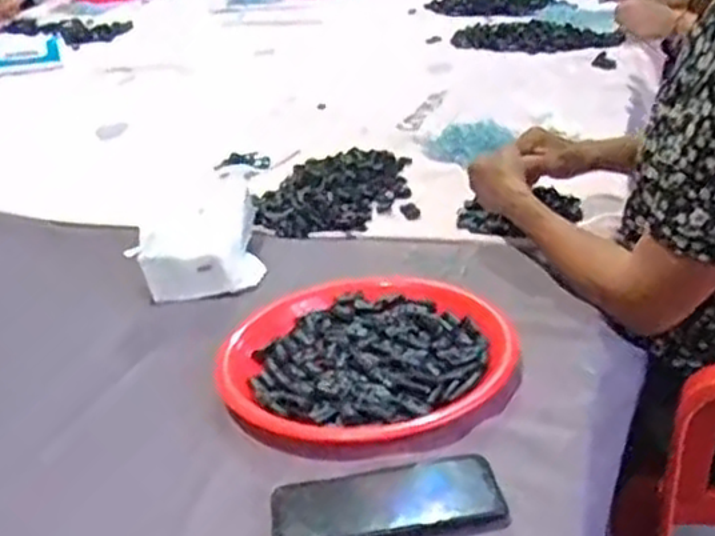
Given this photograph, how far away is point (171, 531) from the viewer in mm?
640

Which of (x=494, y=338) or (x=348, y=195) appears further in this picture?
(x=348, y=195)

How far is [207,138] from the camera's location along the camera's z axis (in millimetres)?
1527

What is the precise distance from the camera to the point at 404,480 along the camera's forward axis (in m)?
0.666

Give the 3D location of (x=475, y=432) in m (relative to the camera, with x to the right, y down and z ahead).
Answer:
(0.099, 0.138, 0.740)

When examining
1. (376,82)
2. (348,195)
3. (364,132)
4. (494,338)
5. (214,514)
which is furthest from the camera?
(376,82)

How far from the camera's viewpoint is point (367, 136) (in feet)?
4.791

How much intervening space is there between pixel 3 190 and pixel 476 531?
101.2 cm

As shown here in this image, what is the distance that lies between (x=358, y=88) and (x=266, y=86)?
0.693 ft

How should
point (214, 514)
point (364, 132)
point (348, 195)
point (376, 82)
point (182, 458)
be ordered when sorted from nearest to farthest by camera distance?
point (214, 514)
point (182, 458)
point (348, 195)
point (364, 132)
point (376, 82)

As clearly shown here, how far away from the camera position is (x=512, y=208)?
974 millimetres

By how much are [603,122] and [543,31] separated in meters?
0.545

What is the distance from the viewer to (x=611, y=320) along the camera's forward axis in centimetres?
86.7

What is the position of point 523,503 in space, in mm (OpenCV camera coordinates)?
(119, 169, 633)

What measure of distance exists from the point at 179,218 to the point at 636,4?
1393mm

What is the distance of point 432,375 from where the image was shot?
2.536 ft

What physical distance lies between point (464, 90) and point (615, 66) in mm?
361

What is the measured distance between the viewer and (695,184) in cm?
74.2

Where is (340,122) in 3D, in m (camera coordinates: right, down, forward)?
(-0.027, -0.244, 1.509)

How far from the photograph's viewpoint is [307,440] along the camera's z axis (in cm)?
71.2

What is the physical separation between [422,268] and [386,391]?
269 millimetres

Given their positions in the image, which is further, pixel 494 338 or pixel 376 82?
pixel 376 82

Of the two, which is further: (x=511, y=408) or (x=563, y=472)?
(x=511, y=408)
